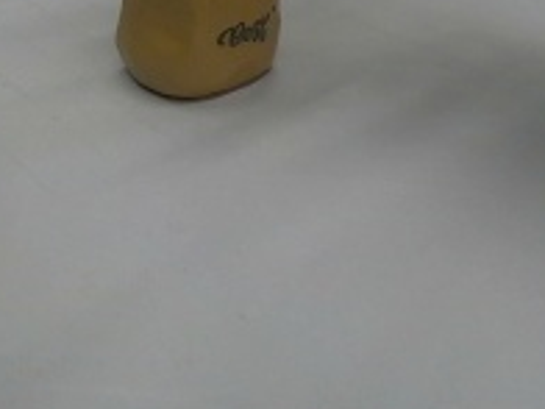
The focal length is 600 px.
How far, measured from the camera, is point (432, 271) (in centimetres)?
21.7

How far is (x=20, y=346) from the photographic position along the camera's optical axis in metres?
0.173

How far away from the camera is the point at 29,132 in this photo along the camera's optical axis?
25.7 centimetres

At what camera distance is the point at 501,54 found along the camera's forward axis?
36.8 cm

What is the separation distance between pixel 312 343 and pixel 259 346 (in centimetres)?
1.6

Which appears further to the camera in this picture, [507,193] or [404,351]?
[507,193]

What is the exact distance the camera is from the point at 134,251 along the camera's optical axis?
0.682 ft

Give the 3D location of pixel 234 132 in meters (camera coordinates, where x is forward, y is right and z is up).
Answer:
(0.274, -0.017, 0.033)

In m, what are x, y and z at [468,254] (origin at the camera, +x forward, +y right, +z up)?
(0.226, 0.071, -0.018)

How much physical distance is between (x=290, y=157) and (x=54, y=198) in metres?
0.100

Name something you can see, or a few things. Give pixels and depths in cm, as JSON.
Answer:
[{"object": "pouch", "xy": [198, 18], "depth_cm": 26.1}]

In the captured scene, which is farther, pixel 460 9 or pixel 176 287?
pixel 460 9

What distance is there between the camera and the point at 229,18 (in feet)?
0.877

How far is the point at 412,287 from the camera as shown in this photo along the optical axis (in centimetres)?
21.0

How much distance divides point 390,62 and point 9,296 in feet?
0.802

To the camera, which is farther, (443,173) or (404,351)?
(443,173)

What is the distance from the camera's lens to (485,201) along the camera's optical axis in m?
0.252

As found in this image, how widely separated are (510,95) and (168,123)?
185 mm
